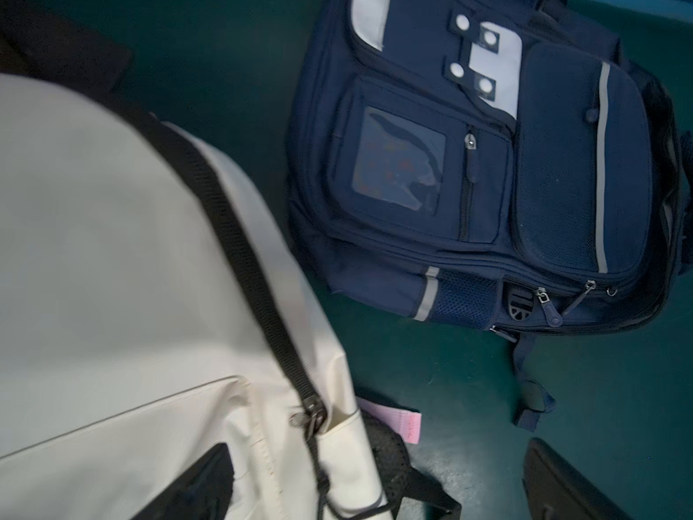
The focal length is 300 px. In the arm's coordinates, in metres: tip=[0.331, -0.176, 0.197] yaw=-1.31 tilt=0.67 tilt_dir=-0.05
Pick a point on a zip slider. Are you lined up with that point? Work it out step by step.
Zip slider: pixel (309, 414)
Spot straight below the gripper: (344, 378)
Error right in the image ≈ -0.020 m
Error up in the image ≈ -0.018 m
Image right, in the arm's axes = (cos(yaw), sin(yaw)) = (cos(-1.31), sin(-1.31)) = (0.258, -0.966)
Image up, in the arm's axes = (-sin(yaw), cos(yaw)) = (0.966, 0.258)
Move = error right × image right + error up × image up = -0.020 × (0.258, -0.966) + (-0.018) × (0.966, 0.258) = (-0.023, 0.015) m
Goal = tip + move = (0.331, -0.176) + (-0.023, 0.015) = (0.308, -0.161) m
Distance to move = √((-0.023)² + 0.015²) = 0.027 m
Lined up (within 0.02 m)? 0.027 ≥ 0.02, so no
